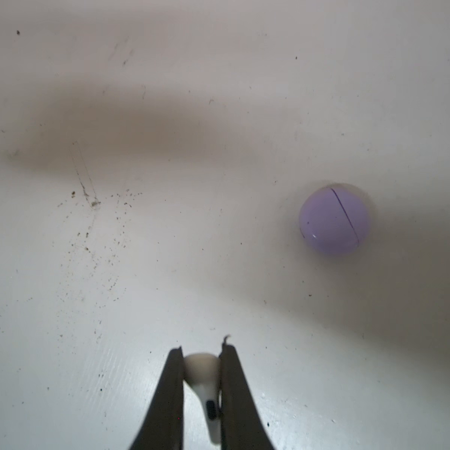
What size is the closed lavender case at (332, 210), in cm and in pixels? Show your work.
Actual span ≈ 5.0 cm
Endpoints: (329, 186), (340, 254)
Span in the image = √((340 − 329)² + (254 − 186)²) = 69 px
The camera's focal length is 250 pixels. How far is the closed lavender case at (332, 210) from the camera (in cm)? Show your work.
Depth = focal length × actual span / span in the image = 250 × 5.0 / 69 = 18.1 cm
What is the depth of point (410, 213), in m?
0.199
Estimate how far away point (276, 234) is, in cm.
22.0
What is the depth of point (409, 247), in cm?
19.4
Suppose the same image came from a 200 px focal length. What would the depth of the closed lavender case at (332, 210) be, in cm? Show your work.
Depth = focal length × actual span / span in the image = 200 × 5.0 / 69 = 14.5 cm
